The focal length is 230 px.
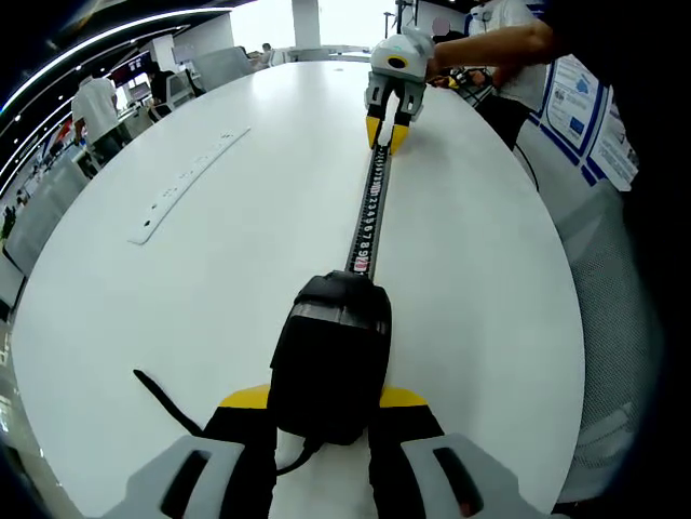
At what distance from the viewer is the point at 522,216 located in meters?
0.241

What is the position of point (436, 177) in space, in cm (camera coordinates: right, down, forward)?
(14.2, -13.2, 27.0)

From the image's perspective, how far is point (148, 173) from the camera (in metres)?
0.314

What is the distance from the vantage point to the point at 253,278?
19.0 cm

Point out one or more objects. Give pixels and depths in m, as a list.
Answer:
- thin black strap (162, 395): 0.130 m

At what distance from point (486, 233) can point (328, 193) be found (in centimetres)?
19.0

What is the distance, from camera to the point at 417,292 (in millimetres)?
183

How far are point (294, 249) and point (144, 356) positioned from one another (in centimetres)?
18.0

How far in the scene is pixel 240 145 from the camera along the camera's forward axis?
0.325 meters

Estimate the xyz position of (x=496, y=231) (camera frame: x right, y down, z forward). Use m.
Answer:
(0.197, -0.051, 0.222)

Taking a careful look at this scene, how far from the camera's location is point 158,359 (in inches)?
5.84

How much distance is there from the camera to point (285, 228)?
0.720 feet

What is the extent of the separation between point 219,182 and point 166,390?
260 millimetres

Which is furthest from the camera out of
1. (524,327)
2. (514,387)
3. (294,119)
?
(294,119)

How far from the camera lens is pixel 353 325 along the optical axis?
0.252 ft

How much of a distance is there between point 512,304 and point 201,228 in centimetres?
33.8

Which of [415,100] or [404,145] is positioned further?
[404,145]

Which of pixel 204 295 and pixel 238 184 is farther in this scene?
pixel 238 184
